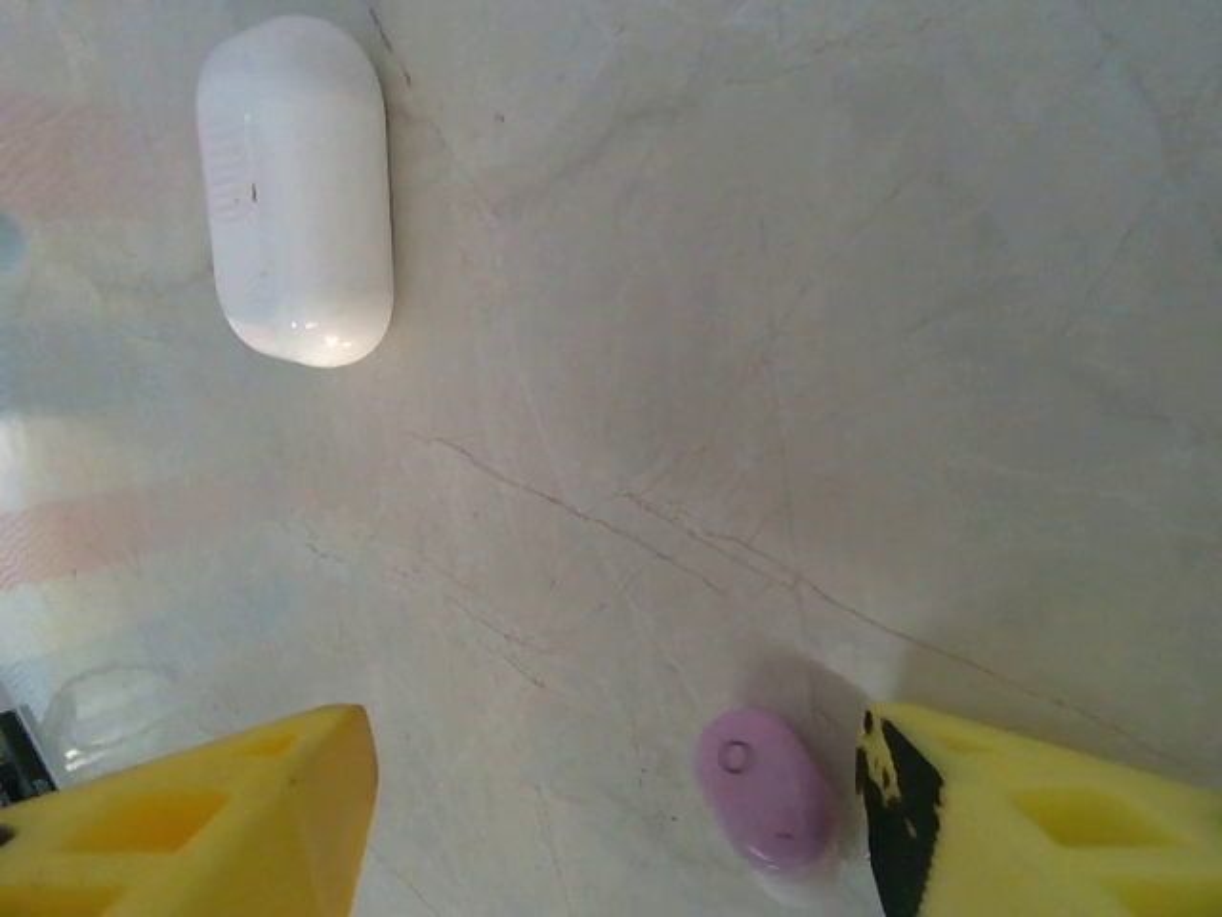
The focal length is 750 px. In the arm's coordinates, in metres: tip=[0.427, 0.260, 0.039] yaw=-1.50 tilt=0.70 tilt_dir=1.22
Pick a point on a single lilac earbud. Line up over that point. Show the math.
Single lilac earbud: at (764, 788)
Spot straight below the gripper: (716, 669)
Offset right in the image ≈ 0.013 m
Offset up in the image ≈ -0.010 m
Image right, in the arm's axes = (cos(yaw), sin(yaw)) = (cos(-1.50), sin(-1.50)) = (0.071, -0.997)
Image up, in the arm's axes = (-sin(yaw), cos(yaw)) = (0.997, 0.071)
Move = offset right × image right + offset up × image up = 0.013 × (0.071, -0.997) + (-0.010) × (0.997, 0.071) = (-0.009, -0.014) m
New position = tip + move = (0.427, 0.260) + (-0.009, -0.014) = (0.418, 0.246) m
Distance to move = √((-0.009)² + (-0.014)²) = 0.017 m
Lined up before moving (within 0.02 m)? 0.017 < 0.02, so yes
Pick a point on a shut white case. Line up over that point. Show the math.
Shut white case: at (296, 191)
Spot straight below the gripper: (716, 669)
Offset right in the image ≈ -0.069 m
Offset up in the image ≈ 0.073 m
Image right, in the arm's axes = (cos(yaw), sin(yaw)) = (cos(-1.50), sin(-1.50)) = (0.071, -0.997)
Image up, in the arm's axes = (-sin(yaw), cos(yaw)) = (0.997, 0.071)
Move = offset right × image right + offset up × image up = -0.069 × (0.071, -0.997) + 0.073 × (0.997, 0.071) = (0.068, 0.074) m
New position = tip + move = (0.427, 0.260) + (0.068, 0.074) = (0.495, 0.334) m
Distance to move = √(0.068² + 0.074²) = 0.100 m
Lined up before moving (within 0.02 m)? 0.100 ≥ 0.02, so no
